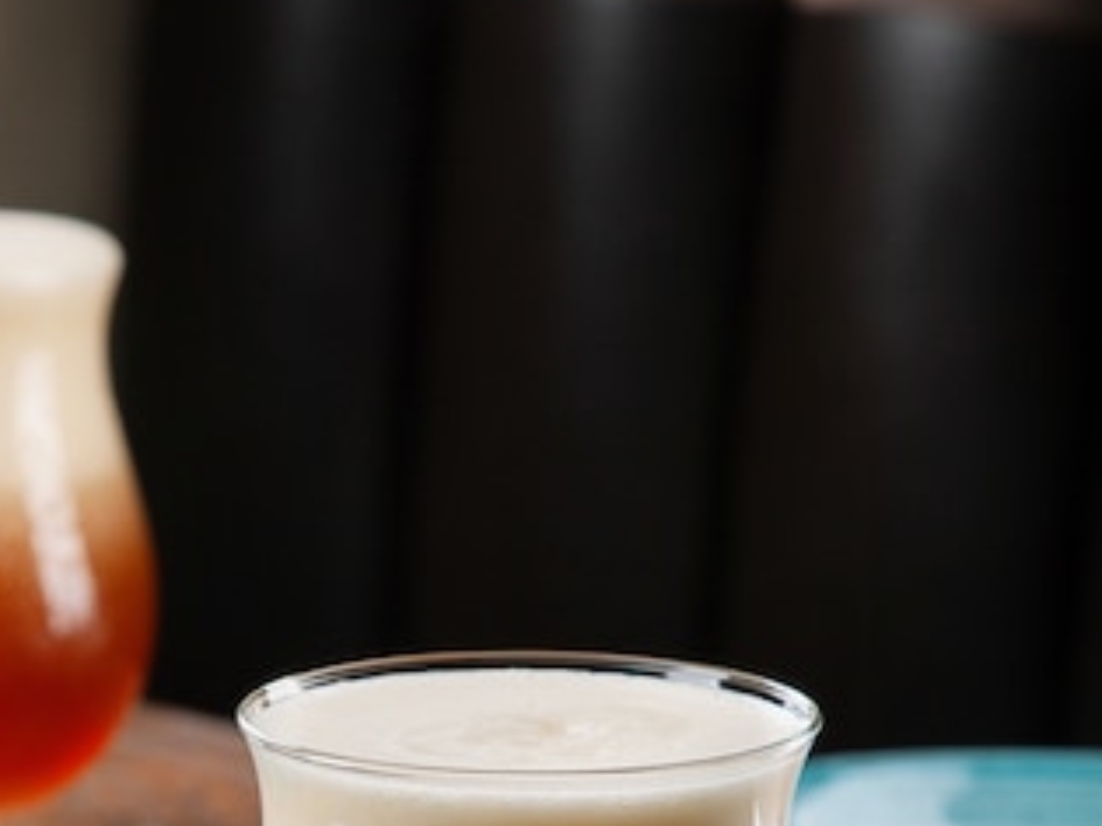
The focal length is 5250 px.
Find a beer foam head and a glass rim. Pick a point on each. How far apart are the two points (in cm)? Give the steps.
Beer foam head: at (523, 820), depth ≈ 67.7 cm
Glass rim: at (544, 768), depth ≈ 67.7 cm
Gap across the image ≈ 0.7 cm
Depth gap = 67.7 - 67.7 = 0.0 cm
Distance = sqrt(gap across the image^2 + depth gap^2) = sqrt(0.7^2 + 0.0^2) = 0.7 cm
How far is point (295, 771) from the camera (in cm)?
69.2
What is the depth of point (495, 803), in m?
0.68
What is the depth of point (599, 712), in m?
0.71
